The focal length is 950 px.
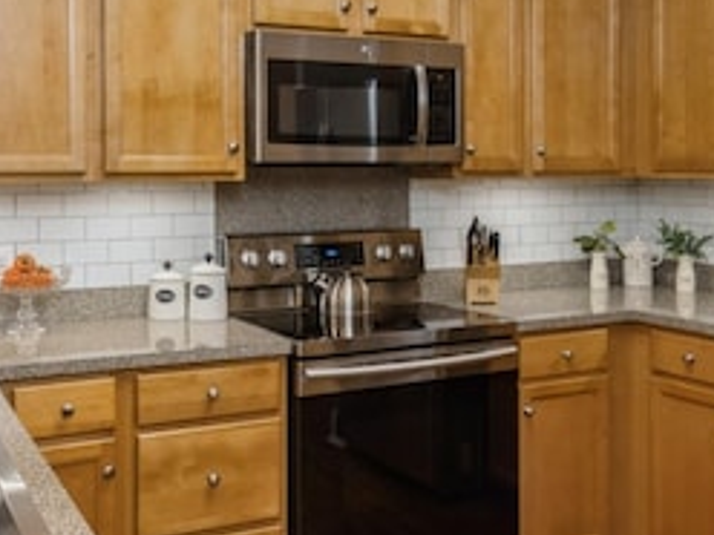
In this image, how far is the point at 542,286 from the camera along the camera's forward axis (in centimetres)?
386

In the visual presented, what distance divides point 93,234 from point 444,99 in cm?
124

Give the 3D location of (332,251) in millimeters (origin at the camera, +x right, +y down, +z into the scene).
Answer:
(-86, -62, 3302)

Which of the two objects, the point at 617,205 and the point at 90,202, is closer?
the point at 90,202

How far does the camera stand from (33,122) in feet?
8.57

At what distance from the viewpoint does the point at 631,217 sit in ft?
13.3

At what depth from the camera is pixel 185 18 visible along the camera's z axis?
109 inches

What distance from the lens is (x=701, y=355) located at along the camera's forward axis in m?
3.08

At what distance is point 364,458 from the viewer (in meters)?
2.80

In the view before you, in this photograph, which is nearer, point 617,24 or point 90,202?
point 90,202

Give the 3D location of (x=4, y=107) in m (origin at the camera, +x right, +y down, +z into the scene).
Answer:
(-0.98, -0.44, 2.58)

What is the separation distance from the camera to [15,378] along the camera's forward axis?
238cm

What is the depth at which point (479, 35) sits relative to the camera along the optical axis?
327 cm

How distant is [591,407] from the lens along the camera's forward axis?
3296mm

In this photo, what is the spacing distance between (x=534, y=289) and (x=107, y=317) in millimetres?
1697

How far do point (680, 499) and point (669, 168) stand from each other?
117 cm

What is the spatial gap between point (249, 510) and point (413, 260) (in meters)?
1.16

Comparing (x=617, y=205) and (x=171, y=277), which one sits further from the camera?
(x=617, y=205)

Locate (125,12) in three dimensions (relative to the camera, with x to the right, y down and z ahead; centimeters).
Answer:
(-67, -74, 269)

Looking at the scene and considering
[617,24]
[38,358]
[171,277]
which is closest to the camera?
[38,358]

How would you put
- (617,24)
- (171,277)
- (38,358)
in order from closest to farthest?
1. (38,358)
2. (171,277)
3. (617,24)

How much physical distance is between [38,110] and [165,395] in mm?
868

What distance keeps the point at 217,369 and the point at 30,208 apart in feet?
2.75
